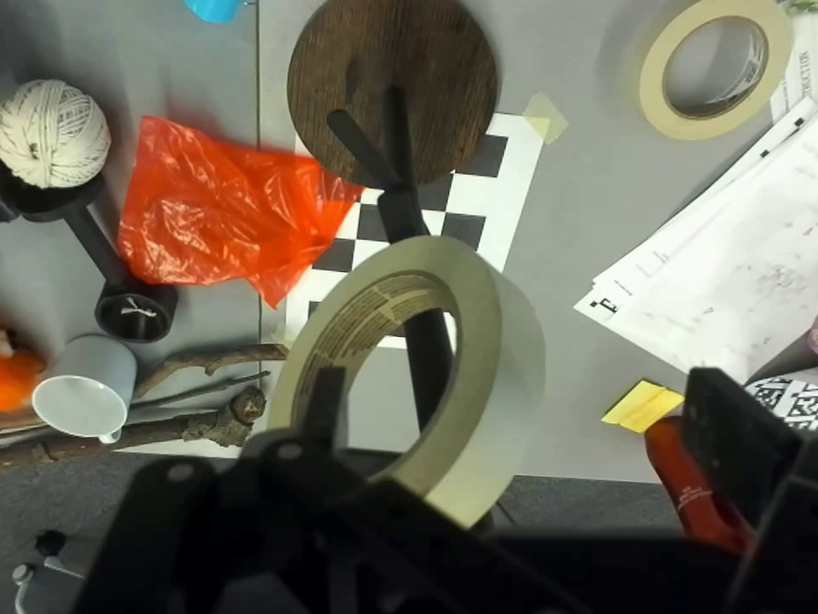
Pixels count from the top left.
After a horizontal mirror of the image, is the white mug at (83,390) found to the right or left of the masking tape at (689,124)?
Right.
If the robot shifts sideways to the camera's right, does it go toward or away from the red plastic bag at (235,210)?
Away from.
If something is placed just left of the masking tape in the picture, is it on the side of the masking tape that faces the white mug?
Yes.
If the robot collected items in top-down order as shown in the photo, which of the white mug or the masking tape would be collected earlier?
The masking tape.
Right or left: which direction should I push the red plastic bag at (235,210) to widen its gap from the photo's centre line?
Left.
